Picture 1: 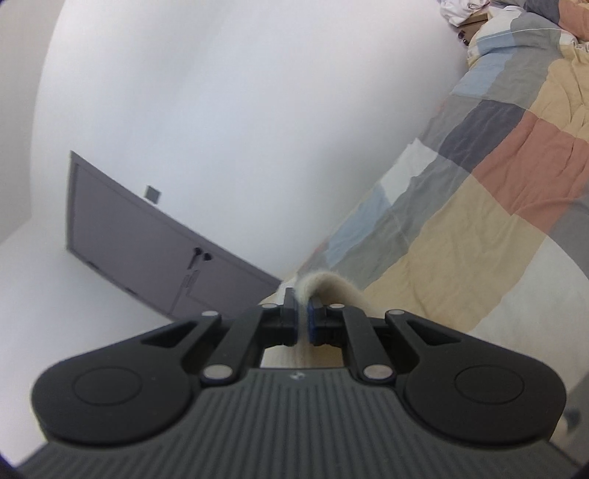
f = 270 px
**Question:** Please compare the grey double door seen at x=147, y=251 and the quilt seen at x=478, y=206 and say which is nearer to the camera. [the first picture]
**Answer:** The quilt

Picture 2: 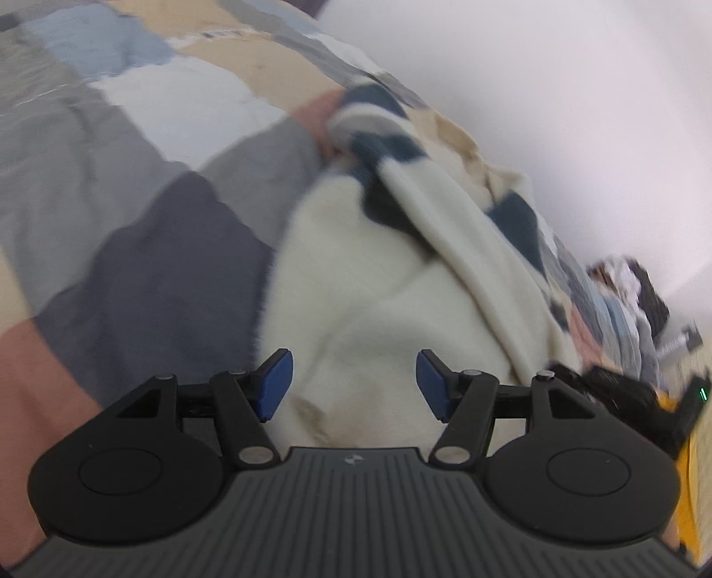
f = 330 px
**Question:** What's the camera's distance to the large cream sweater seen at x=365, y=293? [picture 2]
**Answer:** 234 millimetres

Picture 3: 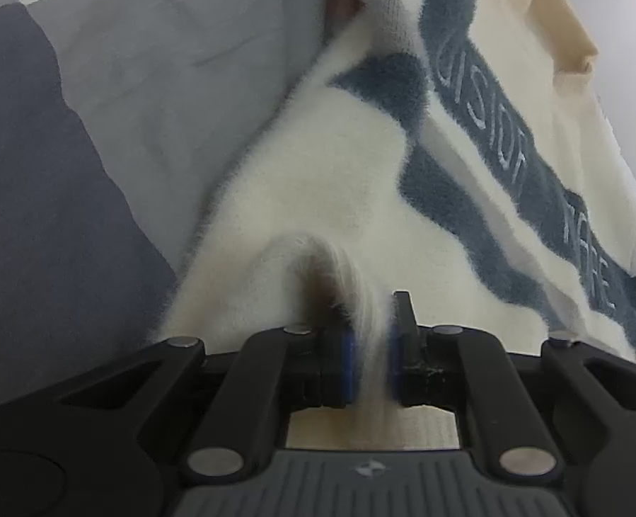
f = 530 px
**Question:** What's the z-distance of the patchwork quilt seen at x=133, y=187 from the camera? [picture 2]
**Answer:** 172 millimetres

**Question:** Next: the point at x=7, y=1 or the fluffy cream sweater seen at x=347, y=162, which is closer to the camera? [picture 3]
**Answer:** The point at x=7, y=1

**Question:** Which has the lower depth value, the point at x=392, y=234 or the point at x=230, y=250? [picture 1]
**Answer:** The point at x=392, y=234

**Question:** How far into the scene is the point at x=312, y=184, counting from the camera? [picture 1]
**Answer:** 1238 millimetres

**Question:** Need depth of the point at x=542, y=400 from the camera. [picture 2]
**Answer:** 79 millimetres

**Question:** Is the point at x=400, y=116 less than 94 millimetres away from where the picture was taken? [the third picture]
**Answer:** No

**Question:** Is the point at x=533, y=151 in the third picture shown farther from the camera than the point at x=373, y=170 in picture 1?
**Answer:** No

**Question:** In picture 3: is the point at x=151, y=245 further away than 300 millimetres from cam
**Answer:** No

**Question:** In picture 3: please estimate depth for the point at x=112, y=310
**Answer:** 136 millimetres

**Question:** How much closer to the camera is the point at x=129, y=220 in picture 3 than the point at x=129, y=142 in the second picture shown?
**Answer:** 37 millimetres

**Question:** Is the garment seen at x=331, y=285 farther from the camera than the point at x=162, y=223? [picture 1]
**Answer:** No

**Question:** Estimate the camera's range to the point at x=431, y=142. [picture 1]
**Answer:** 568 millimetres

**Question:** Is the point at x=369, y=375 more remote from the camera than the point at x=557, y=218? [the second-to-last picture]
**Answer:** No

